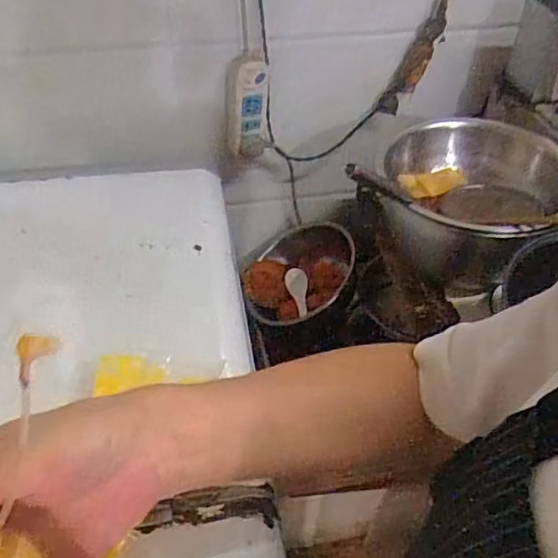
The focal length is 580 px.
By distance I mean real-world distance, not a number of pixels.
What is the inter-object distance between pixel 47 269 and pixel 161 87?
1.216 ft

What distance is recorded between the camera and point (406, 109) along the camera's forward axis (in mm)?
964

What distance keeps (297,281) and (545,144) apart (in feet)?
1.63

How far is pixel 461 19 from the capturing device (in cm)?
87.4

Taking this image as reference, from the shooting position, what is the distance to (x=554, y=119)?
0.83 metres

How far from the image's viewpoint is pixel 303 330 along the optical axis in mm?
970

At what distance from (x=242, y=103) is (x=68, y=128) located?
30.6 centimetres

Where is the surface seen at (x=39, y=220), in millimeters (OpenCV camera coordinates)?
(-335, -81, 826)

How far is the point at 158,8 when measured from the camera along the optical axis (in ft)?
3.20

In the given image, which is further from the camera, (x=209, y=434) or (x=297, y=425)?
(x=297, y=425)

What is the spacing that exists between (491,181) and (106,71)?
601mm

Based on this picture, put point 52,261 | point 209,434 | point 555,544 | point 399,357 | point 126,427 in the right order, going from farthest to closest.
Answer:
point 52,261 > point 399,357 > point 209,434 > point 126,427 > point 555,544

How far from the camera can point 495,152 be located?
829 millimetres

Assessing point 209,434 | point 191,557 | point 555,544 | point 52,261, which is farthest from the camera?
point 52,261

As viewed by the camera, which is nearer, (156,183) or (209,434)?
(209,434)

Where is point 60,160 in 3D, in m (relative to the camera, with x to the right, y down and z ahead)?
(-0.378, -0.205, 1.021)

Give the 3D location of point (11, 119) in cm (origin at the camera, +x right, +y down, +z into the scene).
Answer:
(-43.5, -25.9, 96.3)

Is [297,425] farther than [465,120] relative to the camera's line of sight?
No

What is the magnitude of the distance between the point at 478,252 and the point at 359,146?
12.51 inches

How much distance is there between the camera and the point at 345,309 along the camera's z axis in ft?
3.22

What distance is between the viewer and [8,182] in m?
0.88

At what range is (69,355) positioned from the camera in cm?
64.0

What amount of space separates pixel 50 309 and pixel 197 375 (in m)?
0.19
